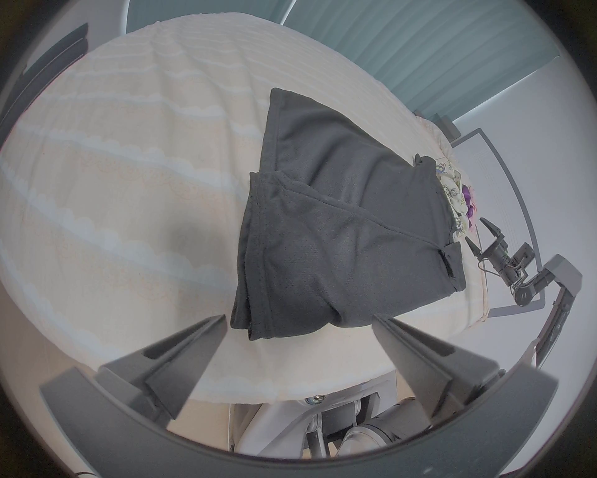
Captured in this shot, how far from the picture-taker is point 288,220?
133mm

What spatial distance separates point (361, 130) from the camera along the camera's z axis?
0.255 m

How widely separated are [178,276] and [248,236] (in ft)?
0.189

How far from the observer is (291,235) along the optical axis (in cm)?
13.0

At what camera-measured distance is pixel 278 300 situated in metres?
0.110

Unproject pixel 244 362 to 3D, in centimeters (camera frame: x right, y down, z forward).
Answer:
(-3.9, 8.9, 9.7)

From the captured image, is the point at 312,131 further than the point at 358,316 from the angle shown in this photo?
Yes

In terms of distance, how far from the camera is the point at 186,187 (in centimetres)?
11.1

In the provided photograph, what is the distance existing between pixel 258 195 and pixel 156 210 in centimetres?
8.2

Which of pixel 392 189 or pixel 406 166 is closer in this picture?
pixel 392 189

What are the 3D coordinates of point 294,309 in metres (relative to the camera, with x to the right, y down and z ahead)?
(-0.002, 0.053, 0.115)

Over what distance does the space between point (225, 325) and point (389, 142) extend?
0.474m

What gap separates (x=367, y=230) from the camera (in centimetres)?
18.0

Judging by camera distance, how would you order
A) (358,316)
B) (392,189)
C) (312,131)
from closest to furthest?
(358,316) → (312,131) → (392,189)

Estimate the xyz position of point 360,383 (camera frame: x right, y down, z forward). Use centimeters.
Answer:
(6.9, 15.8, 13.3)

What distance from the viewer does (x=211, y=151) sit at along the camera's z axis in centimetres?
12.8

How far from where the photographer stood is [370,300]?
152 mm

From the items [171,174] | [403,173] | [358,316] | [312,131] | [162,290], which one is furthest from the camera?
[403,173]

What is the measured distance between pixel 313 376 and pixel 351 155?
0.272 m

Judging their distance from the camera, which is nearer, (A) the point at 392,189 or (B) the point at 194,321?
(B) the point at 194,321

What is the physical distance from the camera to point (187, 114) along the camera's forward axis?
12.5 cm

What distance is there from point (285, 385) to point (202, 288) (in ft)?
0.336

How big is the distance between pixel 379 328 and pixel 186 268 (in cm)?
12.9
